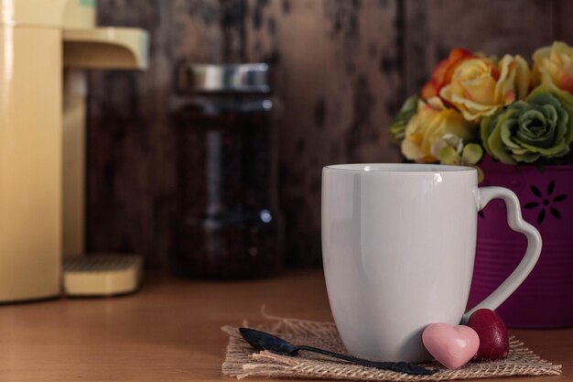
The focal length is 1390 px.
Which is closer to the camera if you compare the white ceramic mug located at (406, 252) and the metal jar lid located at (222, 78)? the white ceramic mug
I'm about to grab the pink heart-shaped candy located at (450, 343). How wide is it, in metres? 0.031 m
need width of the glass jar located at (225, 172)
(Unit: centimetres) 7.3 cm
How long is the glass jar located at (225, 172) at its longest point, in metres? 0.161 m
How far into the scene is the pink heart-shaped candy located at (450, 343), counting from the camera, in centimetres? 75.4 cm
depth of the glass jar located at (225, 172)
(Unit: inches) 41.9 in
